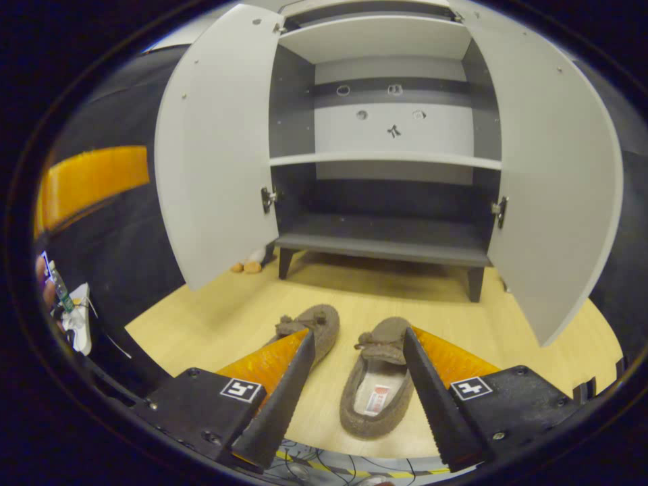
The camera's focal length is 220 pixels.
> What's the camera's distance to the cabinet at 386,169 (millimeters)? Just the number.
563
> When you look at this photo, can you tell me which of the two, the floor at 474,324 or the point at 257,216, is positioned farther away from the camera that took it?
point at 257,216
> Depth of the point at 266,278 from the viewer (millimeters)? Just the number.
532
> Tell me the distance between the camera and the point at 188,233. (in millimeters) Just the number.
284
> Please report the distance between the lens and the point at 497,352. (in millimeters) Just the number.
218
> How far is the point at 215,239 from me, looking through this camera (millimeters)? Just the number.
335
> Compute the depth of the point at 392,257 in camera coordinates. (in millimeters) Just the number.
364
